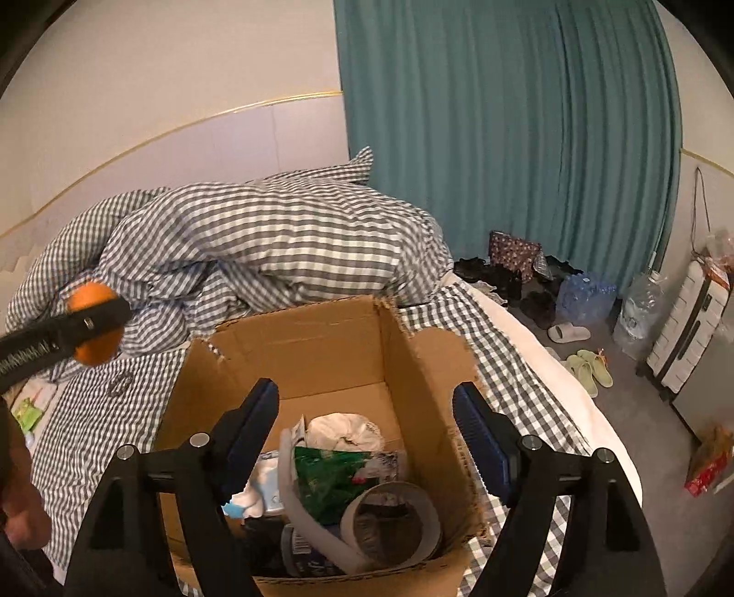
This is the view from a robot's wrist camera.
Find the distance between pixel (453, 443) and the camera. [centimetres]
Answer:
17.3
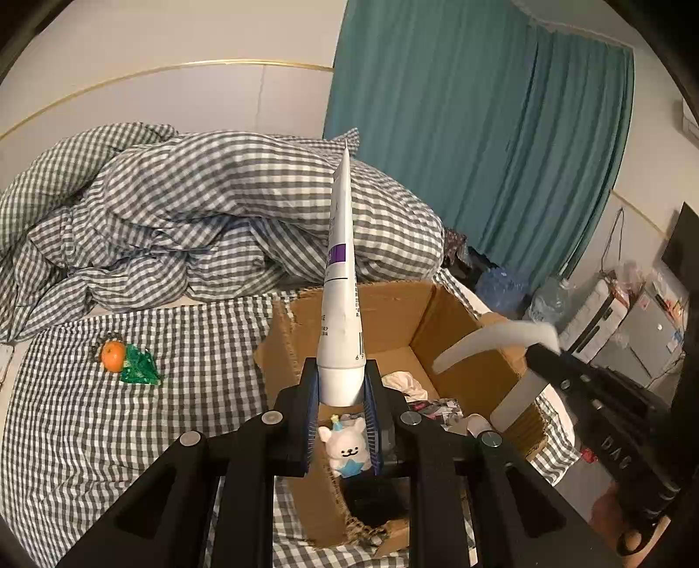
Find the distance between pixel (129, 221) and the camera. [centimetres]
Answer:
35.2
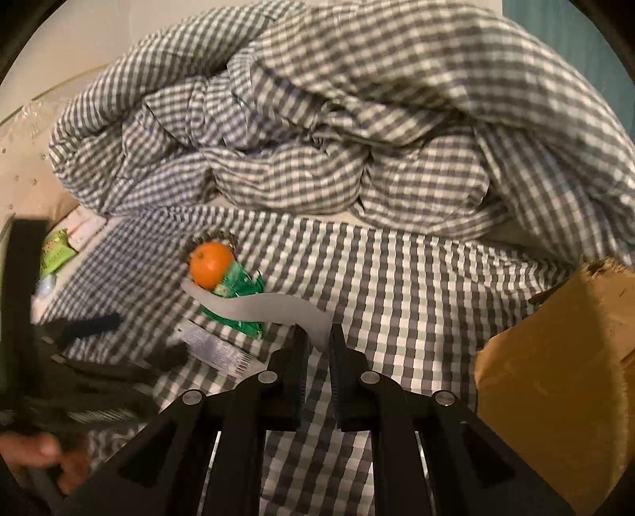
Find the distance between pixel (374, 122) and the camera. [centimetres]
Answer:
24.0
